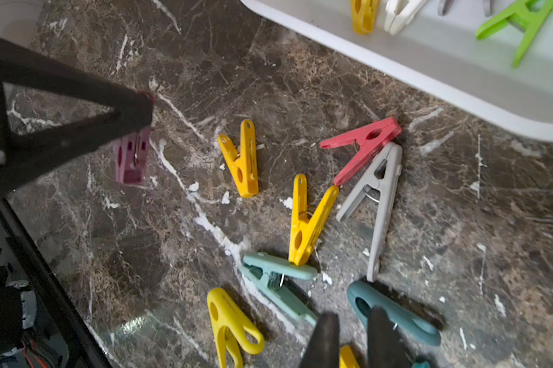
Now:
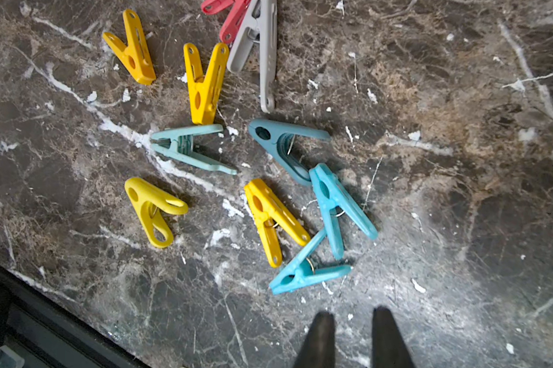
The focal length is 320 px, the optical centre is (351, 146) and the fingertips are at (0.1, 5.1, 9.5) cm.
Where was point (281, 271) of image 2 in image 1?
out of view
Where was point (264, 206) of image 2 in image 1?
out of view
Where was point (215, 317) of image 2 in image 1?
out of view
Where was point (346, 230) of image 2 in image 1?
out of view
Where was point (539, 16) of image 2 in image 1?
out of view
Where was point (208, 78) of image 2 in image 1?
[314, 221]
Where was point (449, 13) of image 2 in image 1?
out of view
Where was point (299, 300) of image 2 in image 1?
out of view
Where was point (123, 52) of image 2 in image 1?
[233, 162]
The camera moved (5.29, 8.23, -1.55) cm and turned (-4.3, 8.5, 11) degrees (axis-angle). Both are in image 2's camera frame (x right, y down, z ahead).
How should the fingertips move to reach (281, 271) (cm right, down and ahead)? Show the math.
In image 1: out of view, so can't triangulate
Depth ≈ 21.0 cm
Right of the camera ≈ -4.6 cm
Down from the camera ≈ 7.7 cm
From the fingertips = (right, down, depth) − fingertips = (-4.6, 7.7, 21.0) − (0.1, 5.1, 9.5) = (-4.7, 2.6, 11.5) cm
Between the fingers? no
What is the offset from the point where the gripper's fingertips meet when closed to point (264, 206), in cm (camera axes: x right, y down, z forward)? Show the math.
In image 1: out of view, so can't triangulate
Depth ≈ 21.1 cm
Right of the camera ≈ -5.8 cm
Down from the camera ≈ 3.7 cm
From the fingertips = (right, down, depth) − fingertips = (-5.8, 3.7, 21.1) − (0.1, 5.1, 9.5) = (-5.9, -1.4, 11.6) cm
Between the fingers? no
